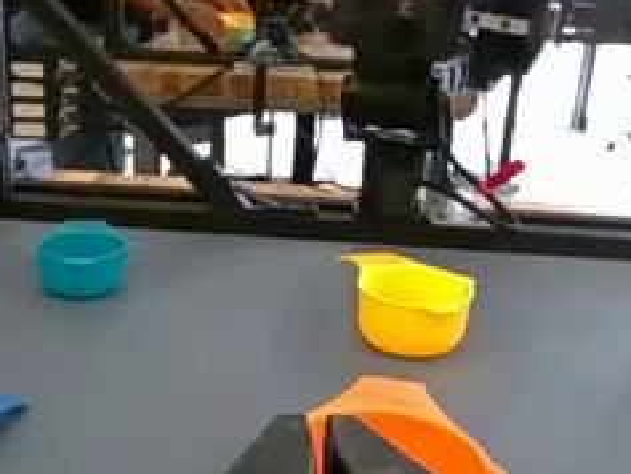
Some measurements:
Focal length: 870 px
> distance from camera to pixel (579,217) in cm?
81.3 centimetres
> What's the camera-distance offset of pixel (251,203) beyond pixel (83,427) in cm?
35.7 centimetres
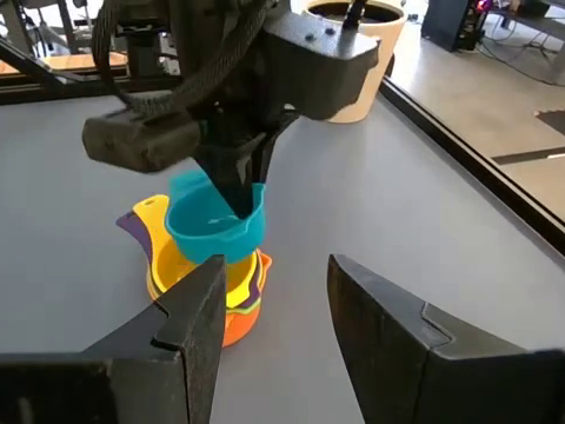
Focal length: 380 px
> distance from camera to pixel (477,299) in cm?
34.2 centimetres
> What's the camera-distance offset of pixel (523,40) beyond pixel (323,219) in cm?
421.4 centimetres
